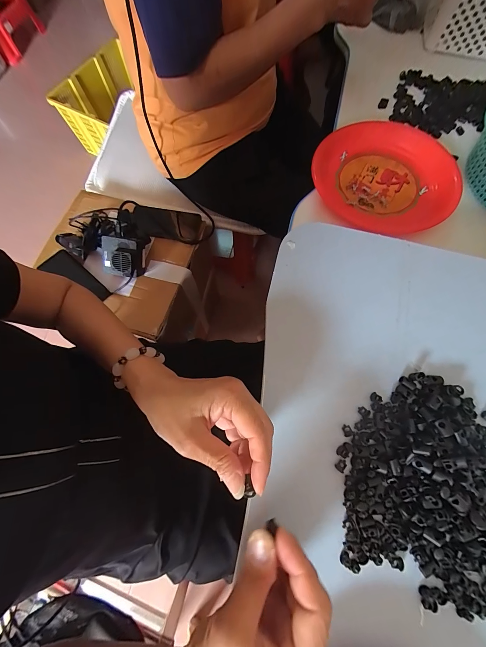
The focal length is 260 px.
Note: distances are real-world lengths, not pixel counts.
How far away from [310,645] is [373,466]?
0.462 ft

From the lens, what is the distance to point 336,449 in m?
0.262

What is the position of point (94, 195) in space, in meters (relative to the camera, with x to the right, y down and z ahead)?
(-0.366, -0.315, 0.639)

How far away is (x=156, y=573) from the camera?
37.4cm

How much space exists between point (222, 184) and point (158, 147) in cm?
19.3

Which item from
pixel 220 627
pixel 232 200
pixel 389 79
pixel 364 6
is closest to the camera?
pixel 220 627

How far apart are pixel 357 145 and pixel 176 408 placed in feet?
1.644

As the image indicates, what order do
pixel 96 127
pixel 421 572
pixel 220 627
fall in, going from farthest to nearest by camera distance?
pixel 96 127, pixel 421 572, pixel 220 627

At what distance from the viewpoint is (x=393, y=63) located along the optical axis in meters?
0.499

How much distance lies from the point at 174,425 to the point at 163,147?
55.9 cm

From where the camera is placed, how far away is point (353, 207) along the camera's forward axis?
0.418 meters

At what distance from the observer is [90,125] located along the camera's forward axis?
96.5cm

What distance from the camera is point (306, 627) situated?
6.23 inches

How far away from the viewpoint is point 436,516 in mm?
229

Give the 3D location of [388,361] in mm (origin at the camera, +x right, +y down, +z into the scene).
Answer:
(160, 42, 285)

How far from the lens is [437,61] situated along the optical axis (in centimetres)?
51.9

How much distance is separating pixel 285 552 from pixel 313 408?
127 mm

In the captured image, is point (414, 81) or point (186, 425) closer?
point (186, 425)

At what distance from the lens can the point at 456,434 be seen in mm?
242

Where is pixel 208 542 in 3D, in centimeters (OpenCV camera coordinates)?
(-5.0, 31.5, 37.3)

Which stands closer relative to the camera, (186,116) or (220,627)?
(220,627)

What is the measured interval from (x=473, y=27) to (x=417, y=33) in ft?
0.346

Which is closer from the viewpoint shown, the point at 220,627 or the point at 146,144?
the point at 220,627
